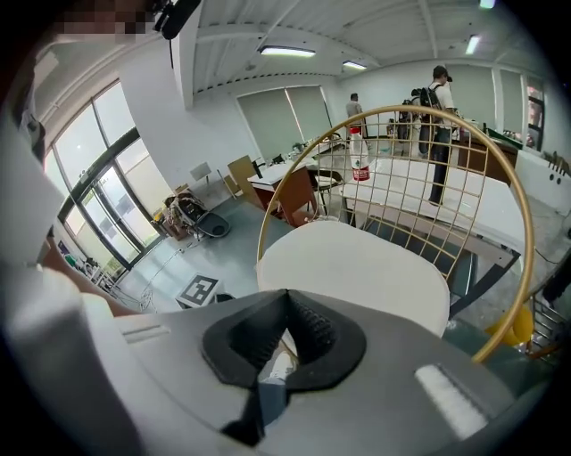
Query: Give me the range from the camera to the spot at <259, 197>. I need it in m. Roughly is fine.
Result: 1.57
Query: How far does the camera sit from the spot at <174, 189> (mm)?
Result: 2433
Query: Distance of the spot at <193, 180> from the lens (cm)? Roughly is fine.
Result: 261
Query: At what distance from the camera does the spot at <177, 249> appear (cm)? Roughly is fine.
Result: 192
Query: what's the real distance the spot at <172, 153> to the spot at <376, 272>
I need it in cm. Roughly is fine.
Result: 372
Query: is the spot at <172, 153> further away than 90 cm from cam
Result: Yes
